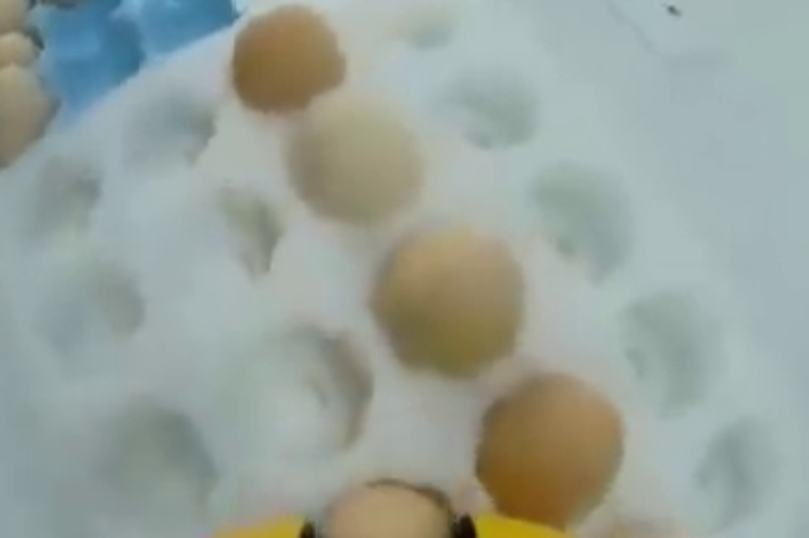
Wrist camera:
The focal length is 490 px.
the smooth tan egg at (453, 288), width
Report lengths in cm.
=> 3.9 cm
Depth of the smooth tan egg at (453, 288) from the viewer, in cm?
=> 11.8 cm
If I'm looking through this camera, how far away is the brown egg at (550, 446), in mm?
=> 111 mm
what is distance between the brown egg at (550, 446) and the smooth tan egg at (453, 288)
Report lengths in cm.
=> 4.6 cm
